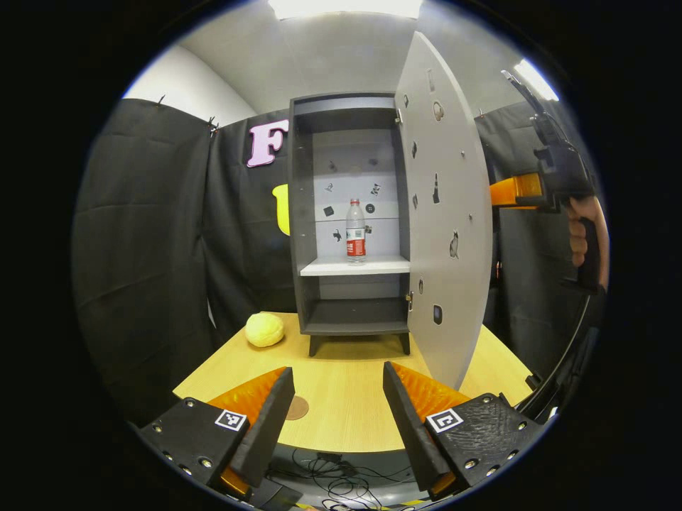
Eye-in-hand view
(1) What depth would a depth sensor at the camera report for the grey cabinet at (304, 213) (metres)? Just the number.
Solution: 0.776
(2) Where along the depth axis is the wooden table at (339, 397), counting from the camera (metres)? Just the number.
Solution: 0.499
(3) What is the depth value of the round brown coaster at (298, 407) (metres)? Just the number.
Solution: 0.457
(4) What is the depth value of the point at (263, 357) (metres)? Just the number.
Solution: 0.705
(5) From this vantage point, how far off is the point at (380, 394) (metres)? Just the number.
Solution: 0.497
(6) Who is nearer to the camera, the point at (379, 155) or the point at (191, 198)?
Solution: point at (379, 155)
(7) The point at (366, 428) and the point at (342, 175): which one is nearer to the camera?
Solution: point at (366, 428)
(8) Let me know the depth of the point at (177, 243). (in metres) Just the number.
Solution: 1.043
